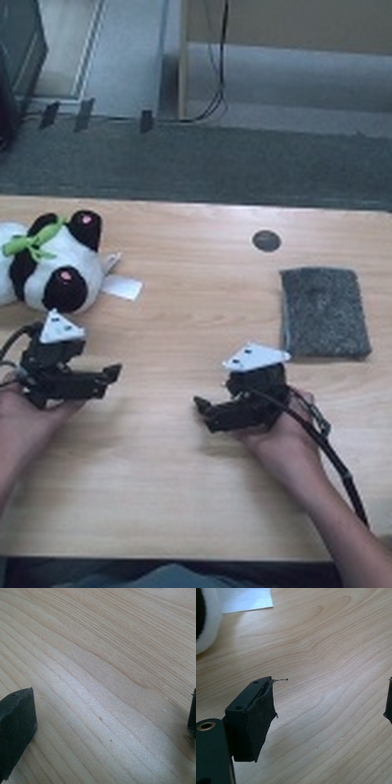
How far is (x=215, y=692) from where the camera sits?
0.15 metres

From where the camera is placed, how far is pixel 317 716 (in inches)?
5.61

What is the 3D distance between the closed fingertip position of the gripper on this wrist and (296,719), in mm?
44

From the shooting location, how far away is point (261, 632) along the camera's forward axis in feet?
0.60

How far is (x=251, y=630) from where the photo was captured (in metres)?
0.18

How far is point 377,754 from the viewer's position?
128 mm

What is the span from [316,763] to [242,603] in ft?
0.59

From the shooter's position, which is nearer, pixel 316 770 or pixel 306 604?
pixel 316 770

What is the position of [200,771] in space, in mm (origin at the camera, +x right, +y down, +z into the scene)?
(-25, 23, 51)

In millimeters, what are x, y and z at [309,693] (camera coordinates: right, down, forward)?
(14, 7, 152)

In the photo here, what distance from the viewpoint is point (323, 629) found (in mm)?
187

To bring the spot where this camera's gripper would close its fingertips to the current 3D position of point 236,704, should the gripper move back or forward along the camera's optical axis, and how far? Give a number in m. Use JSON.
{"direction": "back", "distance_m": 0.035}

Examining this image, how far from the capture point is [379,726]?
0.453ft

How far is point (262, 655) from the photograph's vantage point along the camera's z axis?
17.0 cm

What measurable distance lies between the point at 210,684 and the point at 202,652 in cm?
3.6

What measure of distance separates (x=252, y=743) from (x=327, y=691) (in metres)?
0.09

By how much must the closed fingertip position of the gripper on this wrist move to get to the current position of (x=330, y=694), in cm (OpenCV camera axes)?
(1.0, 0.5, 4.2)

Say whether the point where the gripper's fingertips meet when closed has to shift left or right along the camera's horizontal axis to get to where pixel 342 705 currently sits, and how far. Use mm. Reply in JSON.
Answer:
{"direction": "right", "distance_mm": 20}

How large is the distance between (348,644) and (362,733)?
9.2 centimetres

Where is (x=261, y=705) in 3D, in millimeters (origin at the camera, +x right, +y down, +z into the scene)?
(-14, 9, 83)

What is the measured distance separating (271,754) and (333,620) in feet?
0.50

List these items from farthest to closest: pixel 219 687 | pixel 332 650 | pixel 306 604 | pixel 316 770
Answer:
1. pixel 306 604
2. pixel 332 650
3. pixel 219 687
4. pixel 316 770

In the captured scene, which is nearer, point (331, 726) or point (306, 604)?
point (331, 726)

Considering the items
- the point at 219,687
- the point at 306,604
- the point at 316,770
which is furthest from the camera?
the point at 306,604

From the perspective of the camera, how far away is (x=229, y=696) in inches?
5.92

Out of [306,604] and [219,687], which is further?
[306,604]
